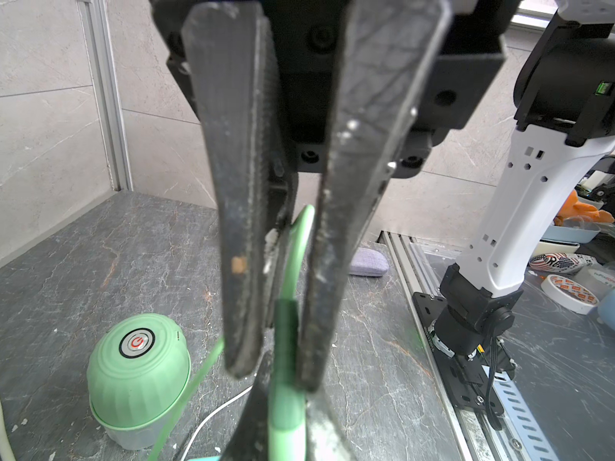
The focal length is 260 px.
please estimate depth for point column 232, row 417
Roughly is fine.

30 centimeters.

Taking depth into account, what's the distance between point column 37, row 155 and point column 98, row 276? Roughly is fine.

26 centimeters.

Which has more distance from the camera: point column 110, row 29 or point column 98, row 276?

Point column 110, row 29.

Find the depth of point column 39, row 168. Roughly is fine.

45 centimeters.

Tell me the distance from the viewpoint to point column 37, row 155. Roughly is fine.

44 centimeters.

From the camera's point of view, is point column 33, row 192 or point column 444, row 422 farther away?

Point column 33, row 192.

